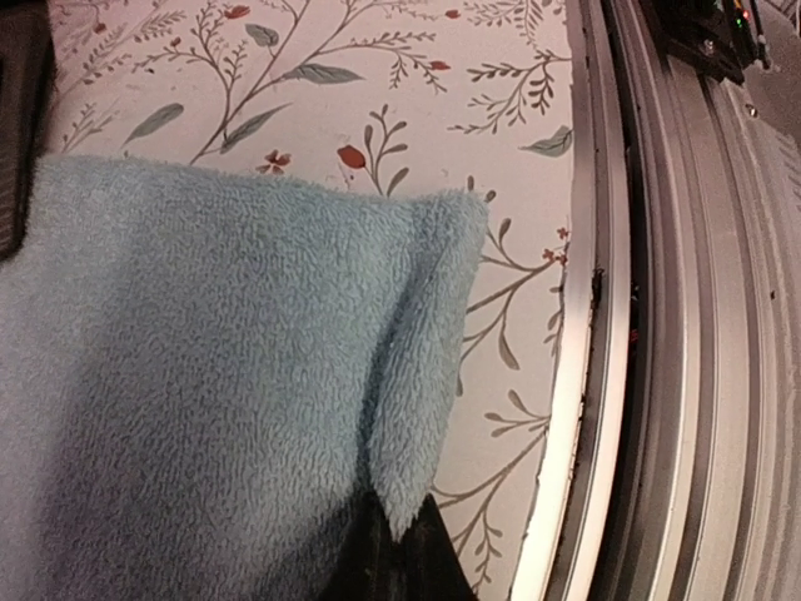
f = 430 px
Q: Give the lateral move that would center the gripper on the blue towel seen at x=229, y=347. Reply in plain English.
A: Should be 42 mm to the left.
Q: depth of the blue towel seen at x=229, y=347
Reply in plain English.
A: 101 mm.
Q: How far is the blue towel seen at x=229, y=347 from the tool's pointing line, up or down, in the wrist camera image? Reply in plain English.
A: 32 mm up relative to the gripper axis.
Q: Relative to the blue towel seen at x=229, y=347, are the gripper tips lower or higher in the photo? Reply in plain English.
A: The gripper tips are lower in the photo.
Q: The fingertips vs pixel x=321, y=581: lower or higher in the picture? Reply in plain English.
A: The fingertips are higher in the picture.
